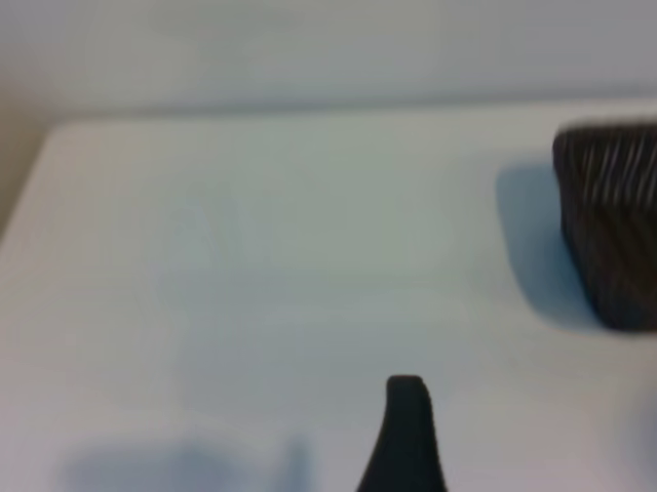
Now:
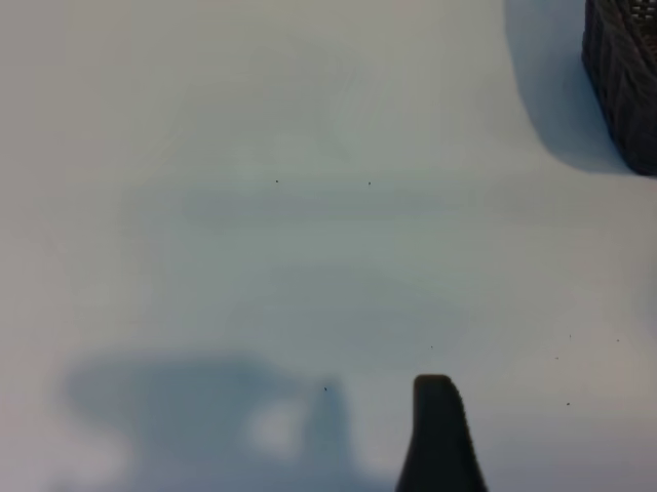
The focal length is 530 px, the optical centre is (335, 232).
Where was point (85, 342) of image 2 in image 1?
[146, 474]
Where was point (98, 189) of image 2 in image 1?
[155, 340]
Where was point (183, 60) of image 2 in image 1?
[222, 228]
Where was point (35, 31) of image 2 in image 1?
[106, 205]
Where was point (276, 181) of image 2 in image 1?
[296, 331]
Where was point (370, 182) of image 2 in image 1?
[371, 331]
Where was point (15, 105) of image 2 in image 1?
[91, 268]
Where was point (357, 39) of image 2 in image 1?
[360, 206]
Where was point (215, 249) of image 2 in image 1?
[248, 391]
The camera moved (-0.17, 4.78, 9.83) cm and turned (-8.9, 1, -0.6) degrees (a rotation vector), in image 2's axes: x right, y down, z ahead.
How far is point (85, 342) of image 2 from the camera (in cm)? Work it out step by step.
In image 1: (146, 474)
Lens distortion: small
Corrected for the turn = (146, 474) rotated by (8.9, -1, 0.6) degrees = (144, 380)
Shift in x = 144 − 85 = 59 px
Pixels from centre = 144 − 335 = -191 px
Depth = (focal length × move right − pixels from centre × move ahead) / shift = (530 × (-0.17) − (-191) × 9.83) / 59 = (-90.1 − (-1877.53)) / 59 = 1787.43 / 59 = 30.3 cm
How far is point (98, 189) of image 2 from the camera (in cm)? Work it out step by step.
In image 1: (155, 340)
Lens distortion: small
Corrected for the turn = (155, 340) rotated by (8.9, -1, 0.6) degrees = (147, 255)
Shift in y = 255 − 189 = 66 px
Pixels from centre = 255 − 232 = 23 px
Depth = (focal length × move down − pixels from centre × move ahead) / shift = (530 × 4.78 − 23 × 9.83) / 66 = (2533.4 − 226.09) / 66 = 2307.31 / 66 = 35.0 cm
